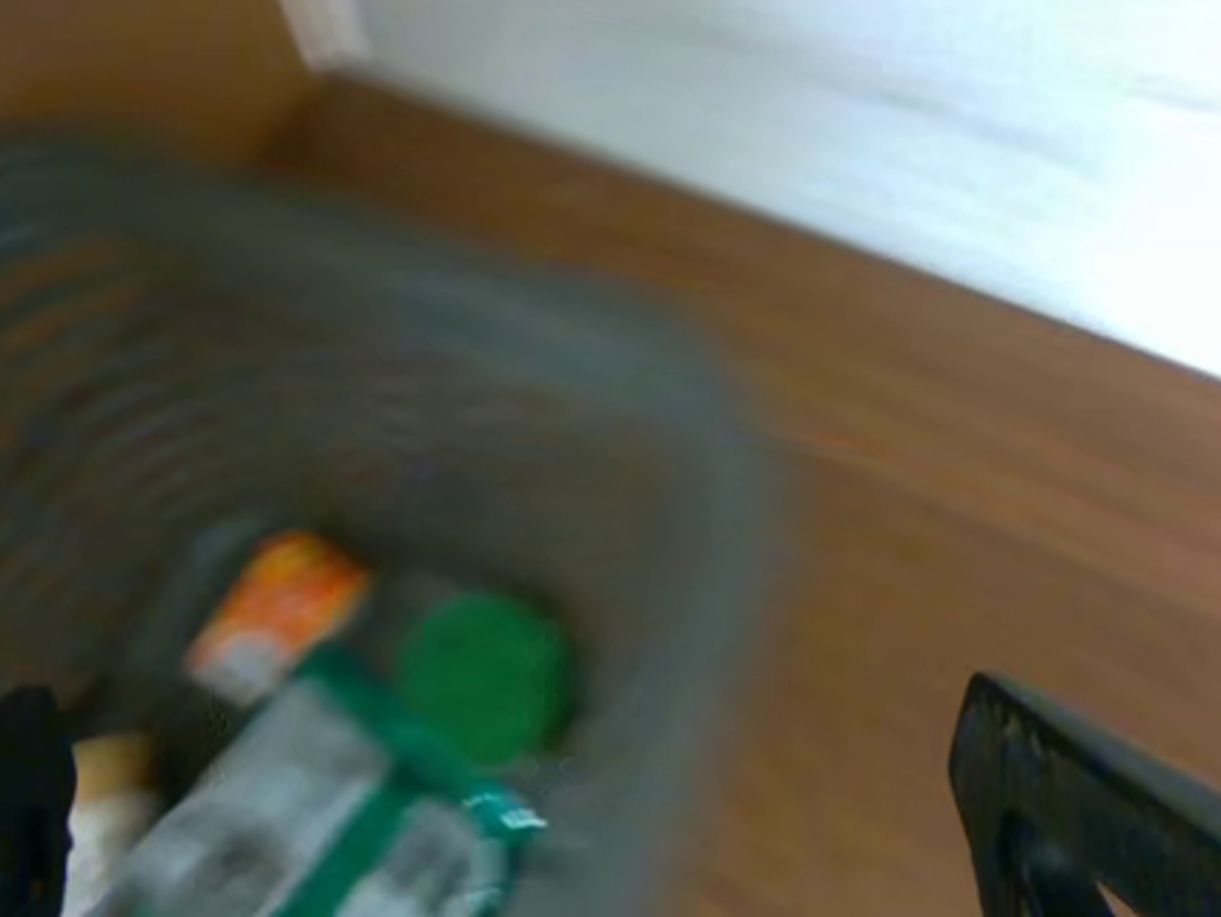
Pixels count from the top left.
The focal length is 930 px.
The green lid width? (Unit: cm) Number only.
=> 7.0
